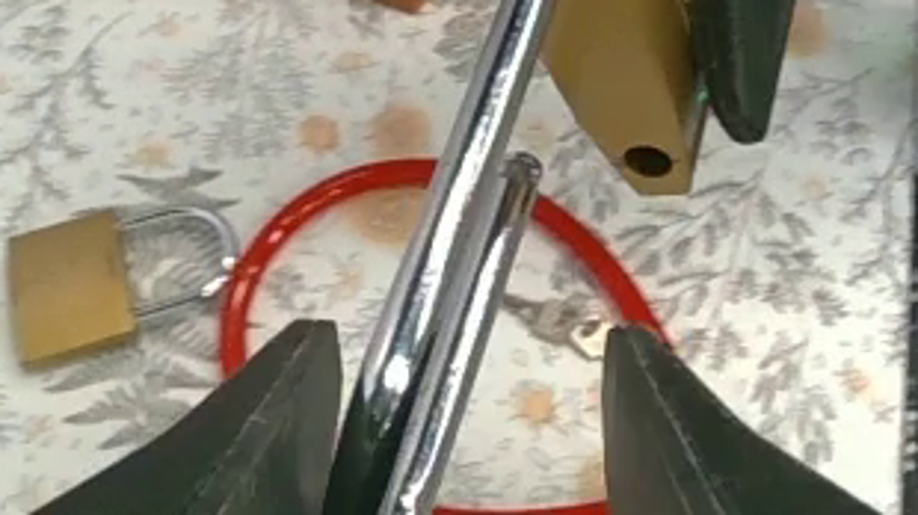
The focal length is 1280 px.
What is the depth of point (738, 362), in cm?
54.3
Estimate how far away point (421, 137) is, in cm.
61.2
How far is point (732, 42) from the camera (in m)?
0.185
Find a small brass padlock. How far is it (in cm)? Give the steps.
Location: (75, 312)
Edges: (14, 307), (233, 234)
Span in pixels = sqrt((233 - 14)**2 + (307 - 234)**2) = 231 px
Actual span ~ 9.9 cm
Distance = focal length * actual span / span in pixels = 1280 * 9.9 / 231 = 54.9 cm
